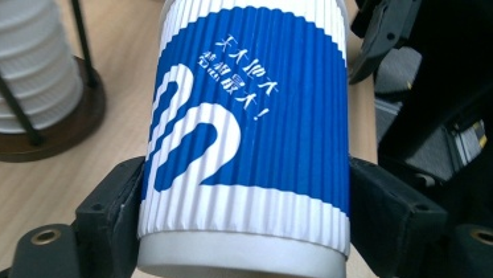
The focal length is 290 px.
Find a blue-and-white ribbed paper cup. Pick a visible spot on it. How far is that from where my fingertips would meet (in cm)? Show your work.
Where the fingertips would meet: at (237, 178), depth: about 11.4 cm
Blue-and-white ribbed paper cup: at (245, 220), depth: about 6.0 cm
Forward = object depth - fingertip depth = 6.0 - 11.4 = -5.4 cm
Right of the fingertips: about -0.3 cm
Down from the fingertips: about 0.5 cm
Distance = sqrt(forward^2 + right^2 + down^2) = sqrt((-5.4)^2 + (-0.3)^2 + 0.5^2) = 5.4 cm
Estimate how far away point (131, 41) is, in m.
0.29
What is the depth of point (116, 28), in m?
0.29
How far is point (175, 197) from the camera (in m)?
0.07
